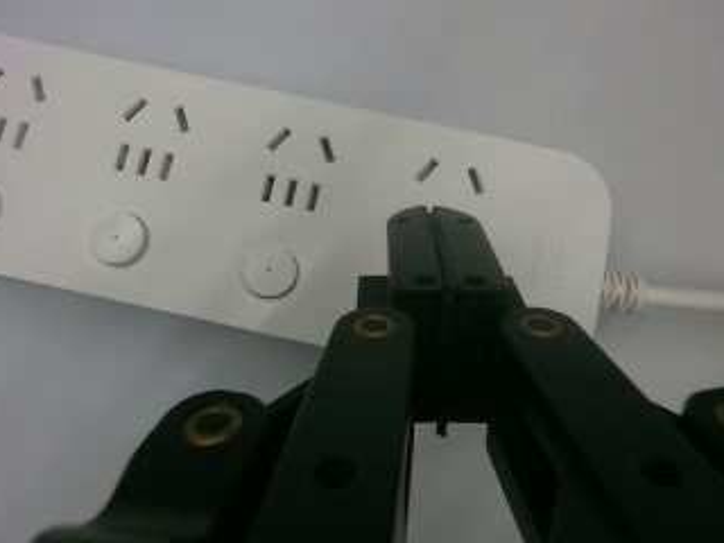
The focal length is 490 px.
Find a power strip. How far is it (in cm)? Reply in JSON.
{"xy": [150, 186], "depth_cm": 13.7}
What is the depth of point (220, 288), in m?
0.134
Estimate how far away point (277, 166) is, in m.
0.139
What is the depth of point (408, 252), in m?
0.097
